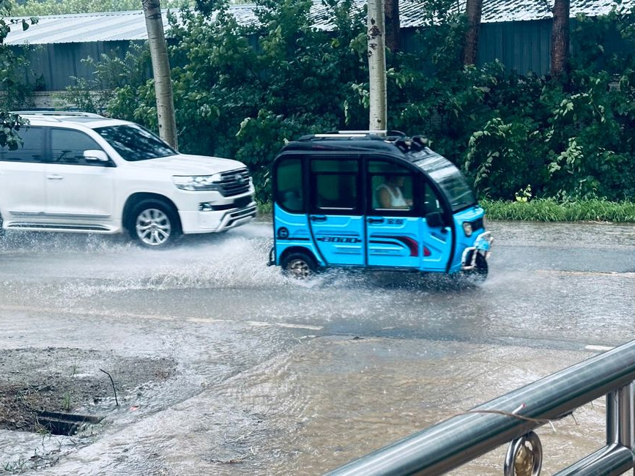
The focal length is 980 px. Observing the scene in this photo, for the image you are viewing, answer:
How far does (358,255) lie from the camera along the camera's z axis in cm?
1142

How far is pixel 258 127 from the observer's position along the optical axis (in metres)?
19.7

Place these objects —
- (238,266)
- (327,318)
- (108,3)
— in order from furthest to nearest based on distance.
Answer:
1. (108,3)
2. (238,266)
3. (327,318)

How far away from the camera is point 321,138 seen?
38.8 ft

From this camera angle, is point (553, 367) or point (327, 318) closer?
point (553, 367)

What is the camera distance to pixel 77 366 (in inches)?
343

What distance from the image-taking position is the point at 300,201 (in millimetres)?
11624

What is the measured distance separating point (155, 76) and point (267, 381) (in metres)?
10.7

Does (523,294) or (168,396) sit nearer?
(168,396)

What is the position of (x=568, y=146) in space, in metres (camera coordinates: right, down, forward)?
(4.82, -1.75, 18.83)

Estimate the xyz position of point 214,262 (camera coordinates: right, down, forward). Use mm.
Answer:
(-1429, 339, 13572)

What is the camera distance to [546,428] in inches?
263

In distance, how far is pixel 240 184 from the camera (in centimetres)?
1511

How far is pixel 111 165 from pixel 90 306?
4016 mm

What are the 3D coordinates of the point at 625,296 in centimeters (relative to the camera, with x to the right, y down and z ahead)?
(338, 64, 1079)

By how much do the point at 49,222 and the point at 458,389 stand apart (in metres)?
9.35

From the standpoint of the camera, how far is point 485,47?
69.7 feet

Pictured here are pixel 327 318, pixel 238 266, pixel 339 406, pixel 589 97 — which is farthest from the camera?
pixel 589 97

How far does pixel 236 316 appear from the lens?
10.6m

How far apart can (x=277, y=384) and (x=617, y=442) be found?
5.62m

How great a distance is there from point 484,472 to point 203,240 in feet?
32.5

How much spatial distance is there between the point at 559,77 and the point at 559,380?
18.8 m

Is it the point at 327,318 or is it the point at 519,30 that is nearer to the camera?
the point at 327,318
